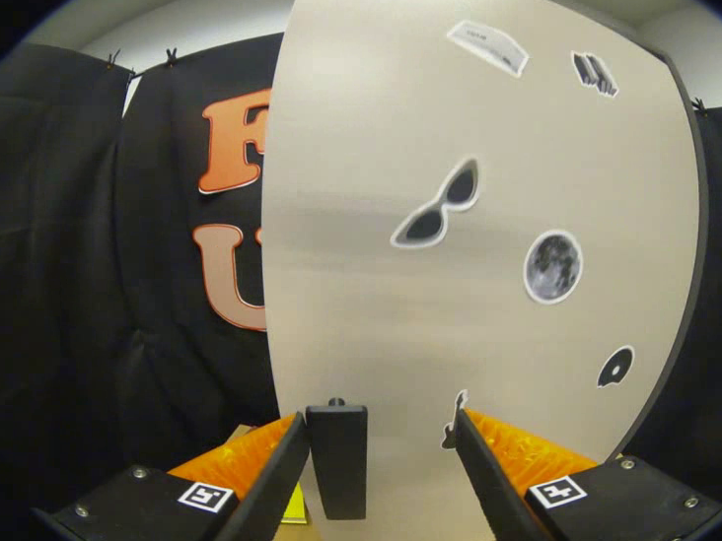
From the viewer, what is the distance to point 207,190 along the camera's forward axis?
26.02 inches

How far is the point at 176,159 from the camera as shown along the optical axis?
0.68 metres

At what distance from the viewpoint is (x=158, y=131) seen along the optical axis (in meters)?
0.68

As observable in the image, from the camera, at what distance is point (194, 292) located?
710 millimetres

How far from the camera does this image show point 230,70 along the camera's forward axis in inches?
24.97

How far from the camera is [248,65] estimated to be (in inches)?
24.68

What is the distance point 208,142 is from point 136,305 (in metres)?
0.52

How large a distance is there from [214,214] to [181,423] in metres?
0.70

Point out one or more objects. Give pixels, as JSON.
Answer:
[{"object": "shoe cabinet door", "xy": [474, 311]}]

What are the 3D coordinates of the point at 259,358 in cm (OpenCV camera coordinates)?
(-24.0, 23.3, 70.8)

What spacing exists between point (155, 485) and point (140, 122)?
1001 millimetres

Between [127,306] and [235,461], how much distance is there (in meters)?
0.86

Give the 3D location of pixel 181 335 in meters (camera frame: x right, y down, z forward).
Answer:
(-0.477, 0.190, 0.748)

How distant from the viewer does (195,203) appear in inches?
26.48

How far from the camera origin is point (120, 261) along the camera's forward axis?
2.316ft
